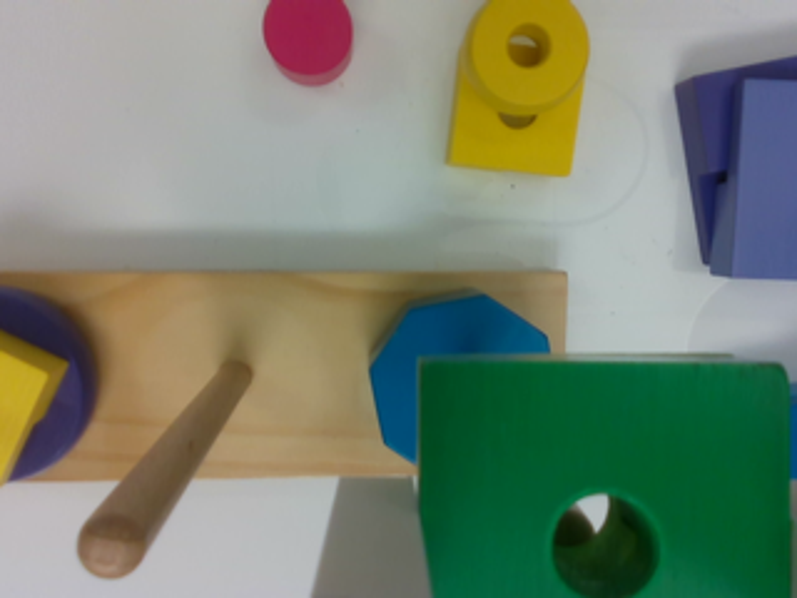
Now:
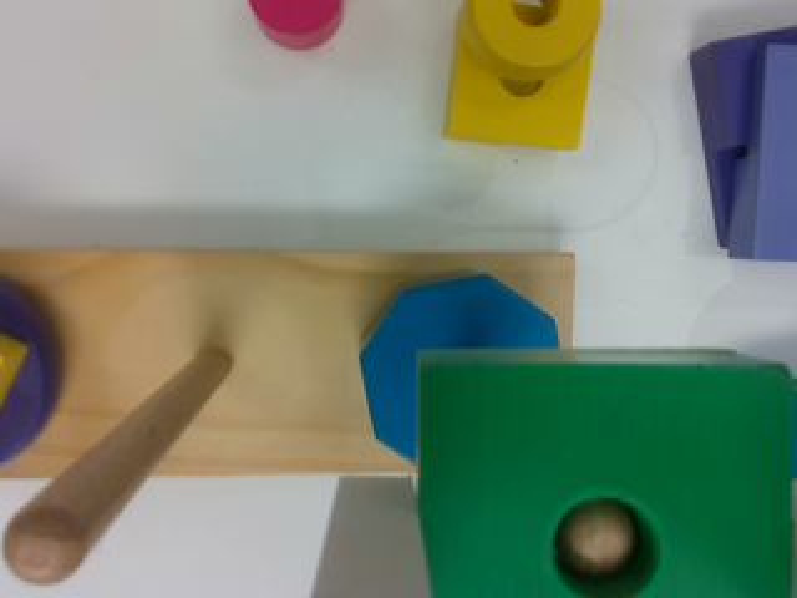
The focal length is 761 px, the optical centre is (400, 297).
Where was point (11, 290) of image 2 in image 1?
[51, 310]
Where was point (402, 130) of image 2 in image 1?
[407, 159]
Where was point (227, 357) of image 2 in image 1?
[248, 370]
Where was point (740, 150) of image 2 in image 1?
[721, 176]
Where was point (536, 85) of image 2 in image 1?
[530, 119]
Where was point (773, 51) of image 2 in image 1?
[750, 86]
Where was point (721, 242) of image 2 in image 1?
[704, 260]
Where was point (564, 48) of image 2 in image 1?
[555, 87]
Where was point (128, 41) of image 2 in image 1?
[154, 79]
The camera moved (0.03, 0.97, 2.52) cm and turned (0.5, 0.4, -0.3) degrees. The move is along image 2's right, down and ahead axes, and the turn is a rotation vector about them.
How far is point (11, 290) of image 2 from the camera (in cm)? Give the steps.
Match in image 1: (51, 310)
Lens distortion: small
Corrected for the turn = (51, 310) rotated by (-0.5, -0.4, 0.3) degrees = (44, 315)
Shift in x = 44 - 11 = 33 px
Pixels from centre = 44 - 400 = -356 px
Depth = (focal length * move right - pixels from centre * move ahead) / shift = (761 * 0.03 - (-356) * 2.52) / 33 = (22.83 - (-897.12)) / 33 = 919.95 / 33 = 27.9 cm
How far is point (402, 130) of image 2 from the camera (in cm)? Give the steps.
Match in image 1: (407, 159)
Lens distortion: small
Corrected for the turn = (407, 159) rotated by (-0.5, -0.4, 0.3) degrees = (402, 166)
Shift in y = 166 - 130 = 36 px
Pixels from centre = 166 - 297 = -131 px
Depth = (focal length * move down - pixels from centre * move ahead) / shift = (761 * 0.97 - (-131) * 2.52) / 36 = (738.17 - (-330.12)) / 36 = 1068.29 / 36 = 29.7 cm
